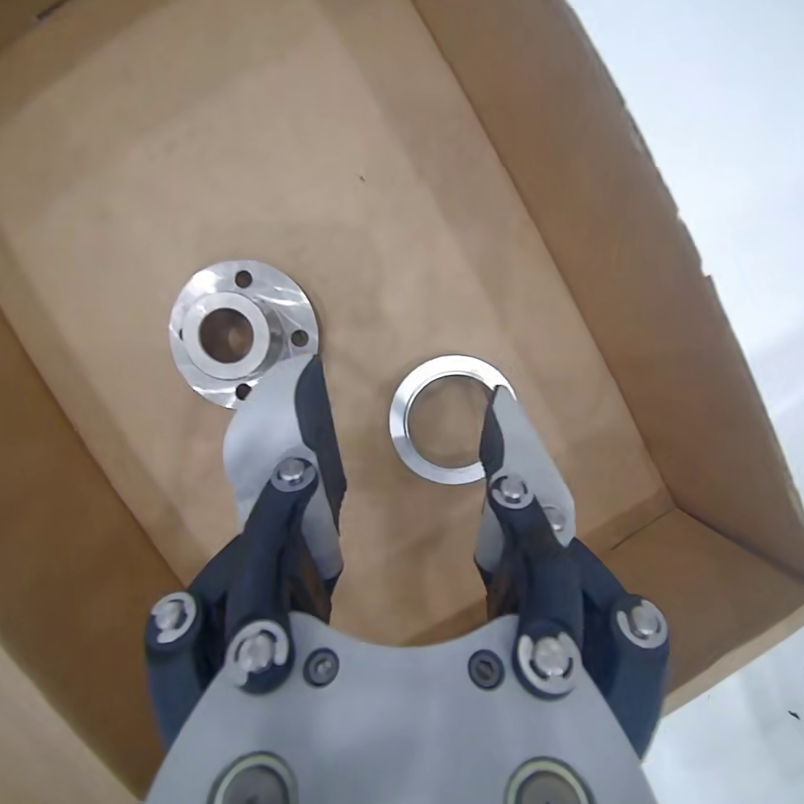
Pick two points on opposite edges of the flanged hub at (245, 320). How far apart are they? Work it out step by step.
Physical span ≈ 5.9 cm
Opposite edges: (176, 366), (299, 285)
Span in the image = √((299 - 176)² + (366 - 285)²) = 147 px
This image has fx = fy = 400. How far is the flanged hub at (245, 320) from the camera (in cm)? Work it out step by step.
Distance from the camera = focal length × physical span / span in the image = 400 × 5.9 / 147 = 16.1 cm
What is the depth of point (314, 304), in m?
0.156
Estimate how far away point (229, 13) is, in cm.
14.0
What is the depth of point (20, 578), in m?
0.113
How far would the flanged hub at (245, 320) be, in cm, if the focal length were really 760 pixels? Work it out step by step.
Distance from the camera = focal length × physical span / span in the image = 760 × 5.9 / 147 = 30.5 cm
